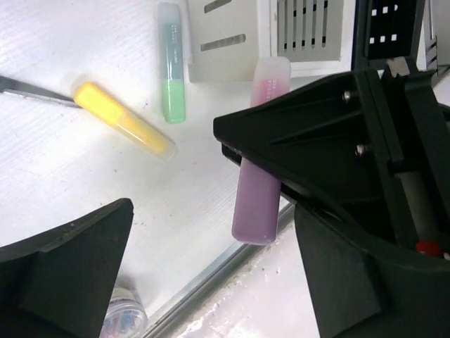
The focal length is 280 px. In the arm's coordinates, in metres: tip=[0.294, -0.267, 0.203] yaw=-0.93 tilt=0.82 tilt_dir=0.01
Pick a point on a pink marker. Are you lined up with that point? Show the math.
Pink marker: pixel (255, 218)
Where the gripper would land if lowered vertically: (127, 153)
Error right in the image ≈ 0.012 m
Error up in the image ≈ -0.003 m
Image right, in the arm's axes = (cos(yaw), sin(yaw)) = (cos(-0.93), sin(-0.93)) = (0.598, -0.802)
Image up, in the arm's axes = (-sin(yaw), cos(yaw)) = (0.802, 0.598)
Move = error right · image right + error up · image up = 0.012 · (0.598, -0.802) + (-0.003) · (0.802, 0.598) = (0.005, -0.011) m
New position = tip + move = (0.294, -0.267) + (0.005, -0.011) = (0.299, -0.278) m
Distance to move = √(0.005² + (-0.011)²) = 0.012 m
Lined up (within 0.02 m)? 0.012 < 0.02, so yes
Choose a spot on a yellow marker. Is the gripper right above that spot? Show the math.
Yellow marker: pixel (91, 98)
Where the gripper would land if lowered vertically: (127, 153)
Error right in the image ≈ -0.032 m
Error up in the image ≈ 0.058 m
Image right, in the arm's axes = (cos(yaw), sin(yaw)) = (cos(-0.93), sin(-0.93)) = (0.598, -0.802)
Image up, in the arm's axes = (-sin(yaw), cos(yaw)) = (0.802, 0.598)
Move = error right · image right + error up · image up = -0.032 · (0.598, -0.802) + 0.058 · (0.802, 0.598) = (0.027, 0.060) m
New position = tip + move = (0.294, -0.267) + (0.027, 0.060) = (0.321, -0.207) m
Distance to move = √(0.027² + 0.060²) = 0.066 m
Lined up (within 0.02 m)? 0.066 ≥ 0.02, so no
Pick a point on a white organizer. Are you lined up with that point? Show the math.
White organizer: pixel (310, 32)
Where the gripper would land if lowered vertically: (127, 153)
Error right in the image ≈ 0.153 m
Error up in the image ≈ 0.119 m
Image right, in the arm's axes = (cos(yaw), sin(yaw)) = (cos(-0.93), sin(-0.93)) = (0.598, -0.802)
Image up, in the arm's axes = (-sin(yaw), cos(yaw)) = (0.802, 0.598)
Move = error right · image right + error up · image up = 0.153 · (0.598, -0.802) + 0.119 · (0.802, 0.598) = (0.187, -0.052) m
New position = tip + move = (0.294, -0.267) + (0.187, -0.052) = (0.481, -0.319) m
Distance to move = √(0.187² + (-0.052)²) = 0.194 m
Lined up (within 0.02 m)? 0.194 ≥ 0.02, so no
